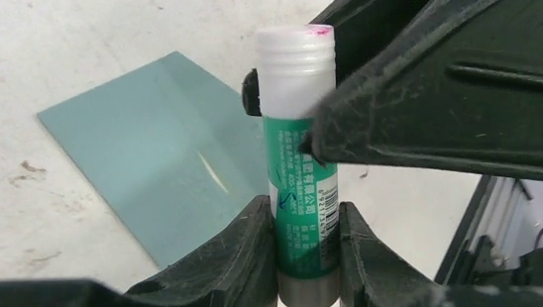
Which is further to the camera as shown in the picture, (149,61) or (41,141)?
(149,61)

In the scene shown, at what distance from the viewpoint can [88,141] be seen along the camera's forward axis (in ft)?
1.078

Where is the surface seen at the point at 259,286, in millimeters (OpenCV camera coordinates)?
(-2, 23, 75)

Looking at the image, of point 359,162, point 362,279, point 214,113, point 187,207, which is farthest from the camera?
point 214,113

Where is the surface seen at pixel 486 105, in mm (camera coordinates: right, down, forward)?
(54, -12, 102)

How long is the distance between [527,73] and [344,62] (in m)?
0.065

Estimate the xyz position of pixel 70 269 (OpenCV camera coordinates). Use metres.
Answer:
(-0.130, 0.077, 0.296)

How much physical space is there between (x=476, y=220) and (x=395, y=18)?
0.568 metres

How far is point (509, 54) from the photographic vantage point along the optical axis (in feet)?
0.329

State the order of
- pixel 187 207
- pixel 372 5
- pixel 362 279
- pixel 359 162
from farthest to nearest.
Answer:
pixel 187 207 → pixel 372 5 → pixel 359 162 → pixel 362 279

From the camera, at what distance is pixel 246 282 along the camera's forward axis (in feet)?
0.253

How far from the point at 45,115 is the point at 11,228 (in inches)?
3.14

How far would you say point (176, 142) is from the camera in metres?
0.371

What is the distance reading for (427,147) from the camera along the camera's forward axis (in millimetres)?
101

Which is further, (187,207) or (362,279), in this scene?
(187,207)

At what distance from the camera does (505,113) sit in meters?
0.104

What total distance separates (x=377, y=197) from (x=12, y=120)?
36.6cm

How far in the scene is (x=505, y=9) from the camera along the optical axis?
9.7 cm

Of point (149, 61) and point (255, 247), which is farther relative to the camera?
point (149, 61)

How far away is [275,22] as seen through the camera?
49.4 cm

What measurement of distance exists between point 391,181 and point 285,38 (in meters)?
0.462

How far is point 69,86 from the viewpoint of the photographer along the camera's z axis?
334 mm

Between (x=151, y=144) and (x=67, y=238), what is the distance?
0.094 metres
